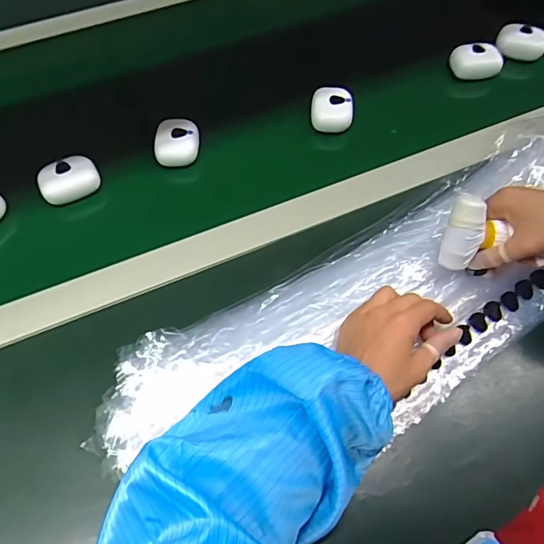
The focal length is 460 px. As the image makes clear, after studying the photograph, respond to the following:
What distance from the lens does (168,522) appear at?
0.940 ft

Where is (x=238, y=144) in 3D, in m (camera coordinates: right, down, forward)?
(-0.039, -0.150, 0.542)

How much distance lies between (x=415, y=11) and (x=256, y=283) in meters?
0.511

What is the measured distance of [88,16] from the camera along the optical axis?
0.661 metres

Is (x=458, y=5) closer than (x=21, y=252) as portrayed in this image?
No

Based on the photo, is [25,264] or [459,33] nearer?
[25,264]

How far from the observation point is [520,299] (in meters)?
0.416

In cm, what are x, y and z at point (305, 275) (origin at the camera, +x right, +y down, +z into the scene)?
(3.1, 0.3, 42.9)

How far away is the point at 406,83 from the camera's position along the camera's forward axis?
1.930ft

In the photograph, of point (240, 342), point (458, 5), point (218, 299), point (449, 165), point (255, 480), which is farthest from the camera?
point (458, 5)

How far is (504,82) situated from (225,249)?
0.438 metres

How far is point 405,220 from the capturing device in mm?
451

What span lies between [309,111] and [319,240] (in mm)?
182

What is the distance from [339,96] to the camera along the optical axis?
52.8cm

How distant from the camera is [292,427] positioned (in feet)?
1.015

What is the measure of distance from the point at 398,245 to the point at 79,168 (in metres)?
0.335

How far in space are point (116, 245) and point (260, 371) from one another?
0.981 feet

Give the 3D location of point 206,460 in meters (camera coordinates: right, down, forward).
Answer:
(-0.042, 0.121, 0.297)

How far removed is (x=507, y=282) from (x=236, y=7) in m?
0.527

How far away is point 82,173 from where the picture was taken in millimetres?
482

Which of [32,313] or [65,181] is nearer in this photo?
[32,313]

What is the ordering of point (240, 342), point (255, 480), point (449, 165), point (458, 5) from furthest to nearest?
point (458, 5) → point (449, 165) → point (240, 342) → point (255, 480)

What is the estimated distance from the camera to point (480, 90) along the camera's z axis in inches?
23.36
